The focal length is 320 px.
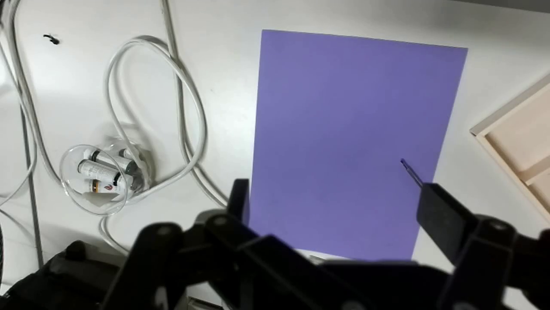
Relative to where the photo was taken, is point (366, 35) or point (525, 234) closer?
point (366, 35)

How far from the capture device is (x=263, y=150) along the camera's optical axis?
0.48 m

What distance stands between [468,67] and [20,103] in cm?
69.0

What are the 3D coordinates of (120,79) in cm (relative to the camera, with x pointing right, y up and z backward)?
(-24.2, 11.9, -49.0)

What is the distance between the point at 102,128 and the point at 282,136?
0.998ft

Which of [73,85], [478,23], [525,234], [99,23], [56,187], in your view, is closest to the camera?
[478,23]

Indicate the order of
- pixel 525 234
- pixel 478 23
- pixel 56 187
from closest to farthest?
1. pixel 478 23
2. pixel 525 234
3. pixel 56 187

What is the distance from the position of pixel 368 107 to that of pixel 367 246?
0.718 ft

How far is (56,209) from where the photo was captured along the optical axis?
61.0 centimetres

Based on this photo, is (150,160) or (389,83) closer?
(389,83)

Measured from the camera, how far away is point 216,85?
462mm

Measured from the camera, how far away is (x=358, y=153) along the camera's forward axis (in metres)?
0.45

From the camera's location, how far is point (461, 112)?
0.41 meters

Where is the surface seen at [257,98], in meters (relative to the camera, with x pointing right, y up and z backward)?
(-0.028, 0.084, -0.456)

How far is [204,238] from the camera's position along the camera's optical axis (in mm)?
112

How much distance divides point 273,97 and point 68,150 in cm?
37.5

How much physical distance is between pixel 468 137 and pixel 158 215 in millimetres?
503

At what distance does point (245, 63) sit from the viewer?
443mm

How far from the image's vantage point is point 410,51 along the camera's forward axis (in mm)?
395

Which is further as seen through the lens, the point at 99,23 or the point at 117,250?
the point at 117,250

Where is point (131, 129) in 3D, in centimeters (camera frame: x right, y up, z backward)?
(-23.7, 4.4, -51.6)

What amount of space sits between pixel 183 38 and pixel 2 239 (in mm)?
584

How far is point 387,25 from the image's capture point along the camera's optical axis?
0.39m
